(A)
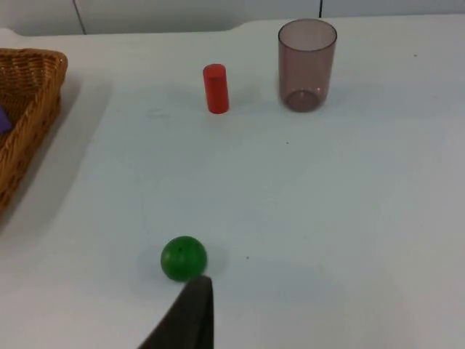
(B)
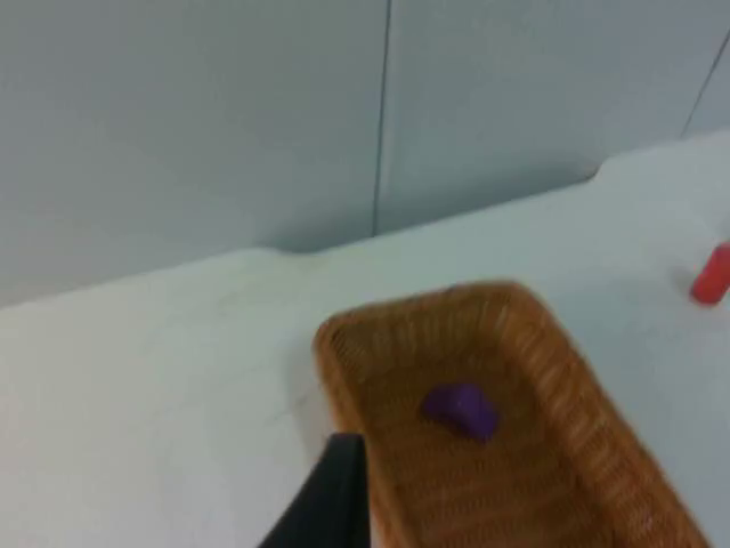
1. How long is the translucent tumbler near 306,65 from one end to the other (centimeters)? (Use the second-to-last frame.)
11.1
